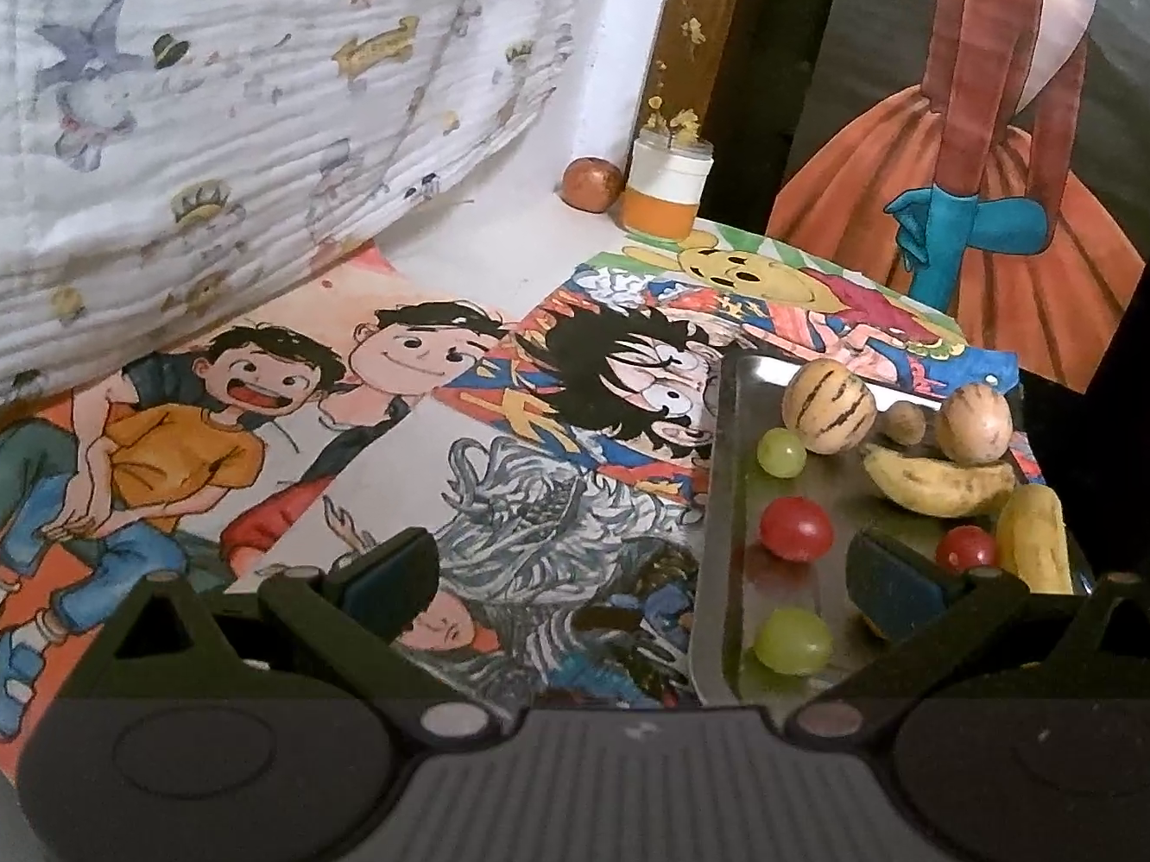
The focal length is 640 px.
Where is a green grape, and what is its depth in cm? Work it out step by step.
Position in the image: (782, 456)
Edges: (763, 435), (800, 472)
Size in the image = sqrt((800 - 763)^2 + (472 - 435)^2) = 52 px
True size ≈ 2.7 cm
Distance from the camera = focal length * true size / size in the image = 640 * 2.7 / 52 = 33.2 cm
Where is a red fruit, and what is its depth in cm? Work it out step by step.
Position in the image: (797, 530)
Edges: (796, 496), (796, 562)
Size in the image = 562 - 496 = 66 px
True size ≈ 2.8 cm
Distance from the camera = focal length * true size / size in the image = 640 * 2.8 / 66 = 27.2 cm
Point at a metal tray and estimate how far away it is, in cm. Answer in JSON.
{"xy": [734, 604], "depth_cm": 22.6}
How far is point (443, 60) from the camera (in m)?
0.392
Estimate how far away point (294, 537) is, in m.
0.201
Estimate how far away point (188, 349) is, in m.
0.265
